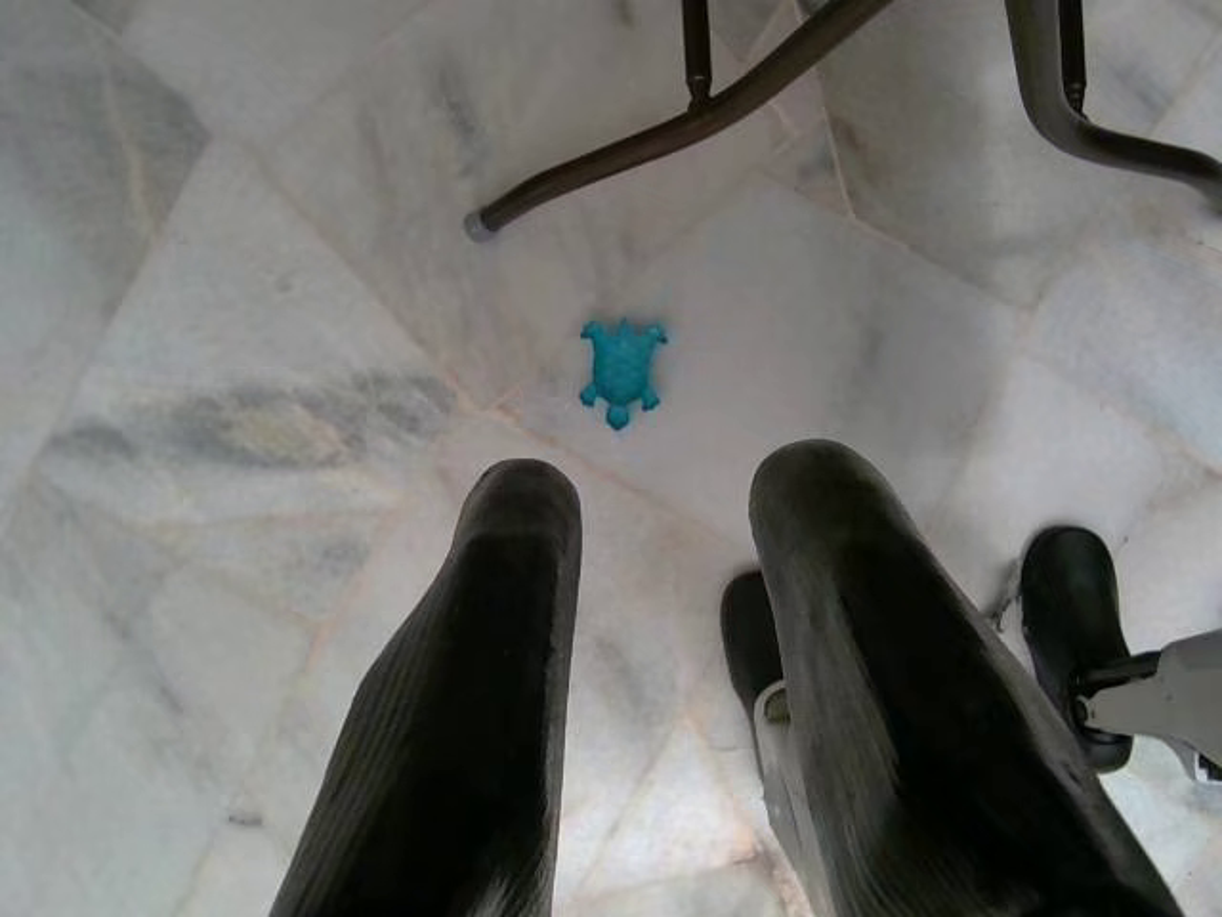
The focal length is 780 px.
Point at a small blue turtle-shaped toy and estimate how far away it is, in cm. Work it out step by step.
Pixel: (625, 348)
Endpoints: (622, 429), (625, 320)
Size in pixels = sqrt((625 - 622)**2 + (429 - 320)**2) = 109 px
Real size ~ 9.2 cm
Depth = focal length * real size / size in pixels = 780 * 9.2 / 109 = 65.8 cm
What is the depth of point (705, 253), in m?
0.661
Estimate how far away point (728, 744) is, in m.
0.653
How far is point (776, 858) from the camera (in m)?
0.649
